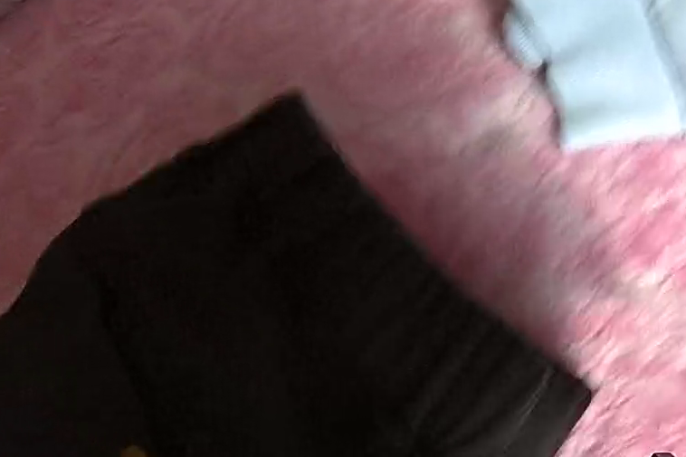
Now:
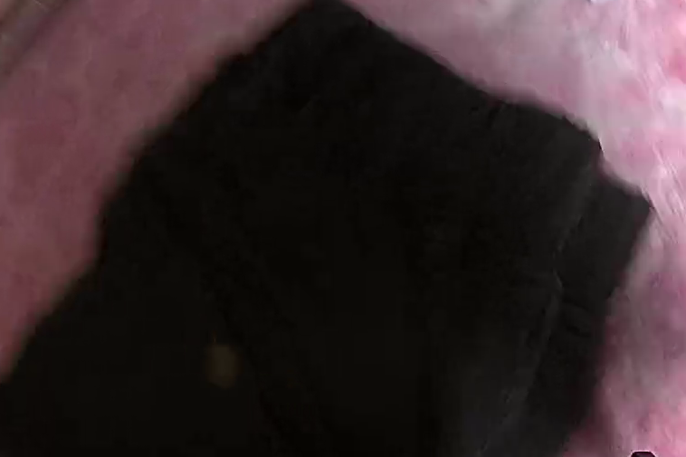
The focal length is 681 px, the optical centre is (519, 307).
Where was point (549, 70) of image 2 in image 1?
[514, 220]
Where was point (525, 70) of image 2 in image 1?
[490, 212]
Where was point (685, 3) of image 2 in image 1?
[657, 177]
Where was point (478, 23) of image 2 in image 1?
[450, 147]
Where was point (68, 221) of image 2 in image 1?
[2, 234]
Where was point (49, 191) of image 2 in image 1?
out of view
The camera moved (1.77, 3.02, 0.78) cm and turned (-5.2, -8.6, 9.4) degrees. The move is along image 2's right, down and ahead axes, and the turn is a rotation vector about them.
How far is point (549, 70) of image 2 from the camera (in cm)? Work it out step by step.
In image 1: (514, 220)
Lens distortion: too large to triangulate
Estimated depth ≈ 25.0 cm
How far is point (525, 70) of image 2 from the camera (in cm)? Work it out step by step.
In image 1: (490, 212)
Lens distortion: too large to triangulate
Estimated depth ≈ 25.7 cm
